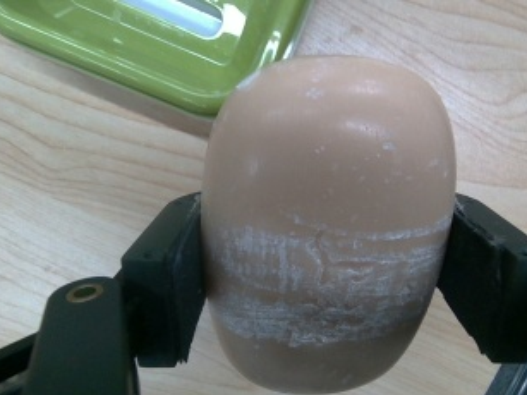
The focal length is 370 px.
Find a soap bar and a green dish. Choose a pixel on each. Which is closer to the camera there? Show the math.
Soap bar: at (328, 179), depth ≈ 7.2 cm
Green dish: at (175, 47), depth ≈ 12.8 cm
Comparison: 7.2 < 12.8
Closer: soap bar
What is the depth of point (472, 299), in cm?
8.0
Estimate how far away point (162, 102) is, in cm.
11.0
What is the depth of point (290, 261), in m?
0.077
